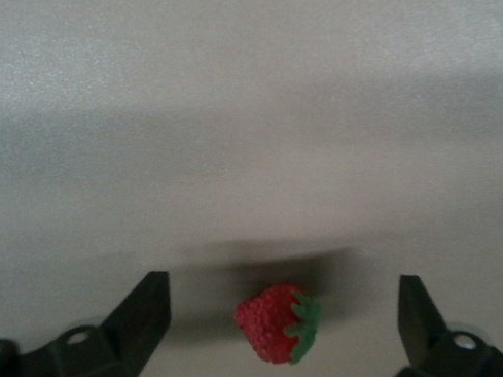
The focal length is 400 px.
**Question:** In a straight line, how far is the red strawberry at (278, 320) from the fingertips?
**Answer:** Around 0.4 inches

